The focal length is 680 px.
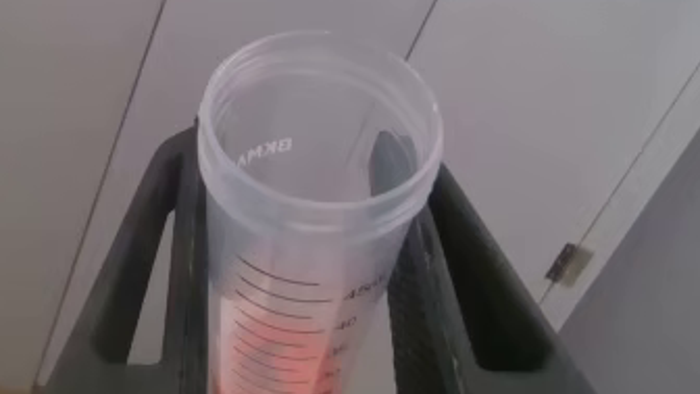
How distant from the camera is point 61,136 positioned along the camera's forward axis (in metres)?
1.116

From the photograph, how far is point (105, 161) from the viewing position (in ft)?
3.744

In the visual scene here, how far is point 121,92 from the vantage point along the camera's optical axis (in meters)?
1.095

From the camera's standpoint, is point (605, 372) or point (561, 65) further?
point (605, 372)

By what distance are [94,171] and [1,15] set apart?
305mm

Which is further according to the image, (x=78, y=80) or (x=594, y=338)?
(x=78, y=80)

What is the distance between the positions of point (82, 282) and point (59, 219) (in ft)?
0.445

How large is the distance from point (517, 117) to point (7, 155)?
2.794 ft

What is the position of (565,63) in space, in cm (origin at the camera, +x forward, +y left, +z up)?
(77.5, -22.8, 14.5)

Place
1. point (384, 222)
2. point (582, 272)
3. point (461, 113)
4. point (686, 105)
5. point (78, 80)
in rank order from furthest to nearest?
1. point (78, 80)
2. point (461, 113)
3. point (582, 272)
4. point (686, 105)
5. point (384, 222)

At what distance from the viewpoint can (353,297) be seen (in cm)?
10.8

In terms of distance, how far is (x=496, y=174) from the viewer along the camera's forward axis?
32.32 inches

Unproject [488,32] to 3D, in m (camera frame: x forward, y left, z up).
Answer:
(0.877, -0.168, 0.205)

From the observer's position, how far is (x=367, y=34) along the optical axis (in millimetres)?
1024

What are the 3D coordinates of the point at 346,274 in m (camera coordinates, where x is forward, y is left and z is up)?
(0.103, 0.001, -0.011)

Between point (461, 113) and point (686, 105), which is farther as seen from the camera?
point (461, 113)

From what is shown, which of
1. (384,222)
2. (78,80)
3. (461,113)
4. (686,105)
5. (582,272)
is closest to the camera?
(384,222)

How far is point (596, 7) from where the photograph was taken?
75.6 centimetres

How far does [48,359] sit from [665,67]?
1.179m

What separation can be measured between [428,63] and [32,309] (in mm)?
880

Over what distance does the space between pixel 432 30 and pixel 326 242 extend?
35.80 inches

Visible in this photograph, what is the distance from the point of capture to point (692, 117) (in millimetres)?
664

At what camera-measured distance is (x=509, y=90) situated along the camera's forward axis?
83.2 cm
